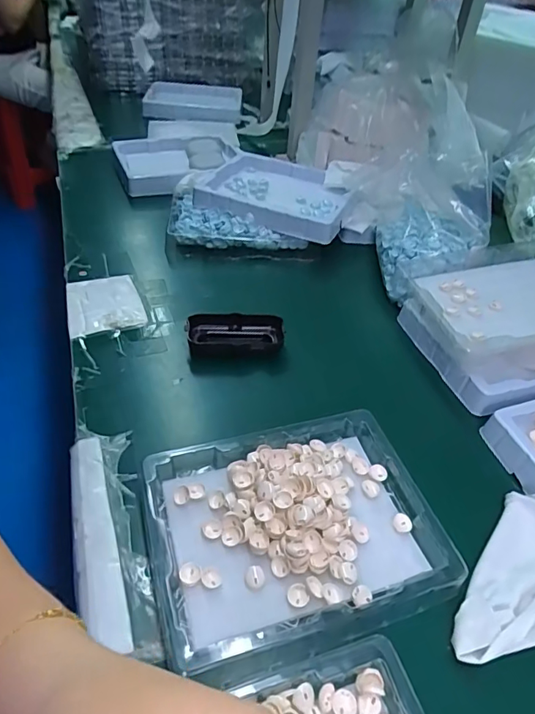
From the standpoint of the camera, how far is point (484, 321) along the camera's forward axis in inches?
20.81

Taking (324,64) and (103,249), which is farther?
(324,64)

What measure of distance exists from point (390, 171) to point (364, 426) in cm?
43.4

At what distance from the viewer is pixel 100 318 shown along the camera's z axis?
573mm

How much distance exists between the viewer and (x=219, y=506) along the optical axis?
0.398 meters

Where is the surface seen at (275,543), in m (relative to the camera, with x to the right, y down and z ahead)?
(0.006, 0.144, 0.375)

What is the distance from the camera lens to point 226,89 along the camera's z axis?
3.865ft

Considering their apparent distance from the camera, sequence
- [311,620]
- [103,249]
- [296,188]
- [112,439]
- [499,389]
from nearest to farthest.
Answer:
[311,620]
[112,439]
[499,389]
[103,249]
[296,188]

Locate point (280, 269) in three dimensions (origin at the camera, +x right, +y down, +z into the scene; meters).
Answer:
(0.018, -0.126, 0.705)

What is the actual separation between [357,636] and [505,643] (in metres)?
0.112

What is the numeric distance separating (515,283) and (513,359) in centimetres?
10.6

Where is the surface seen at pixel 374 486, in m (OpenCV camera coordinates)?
(0.093, 0.112, 0.422)

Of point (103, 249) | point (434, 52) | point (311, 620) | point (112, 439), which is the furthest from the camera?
point (434, 52)

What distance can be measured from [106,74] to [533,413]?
1257 millimetres

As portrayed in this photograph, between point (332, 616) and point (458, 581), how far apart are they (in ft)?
0.326

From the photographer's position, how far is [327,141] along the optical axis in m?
0.830

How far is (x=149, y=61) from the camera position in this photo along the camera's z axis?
1.075 m

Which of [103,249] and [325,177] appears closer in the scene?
[103,249]

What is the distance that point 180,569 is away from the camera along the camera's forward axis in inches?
13.92

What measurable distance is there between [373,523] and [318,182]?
57.8cm

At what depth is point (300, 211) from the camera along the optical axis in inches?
27.52

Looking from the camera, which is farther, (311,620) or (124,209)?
(124,209)

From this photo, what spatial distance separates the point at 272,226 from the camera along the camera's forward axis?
2.255 feet
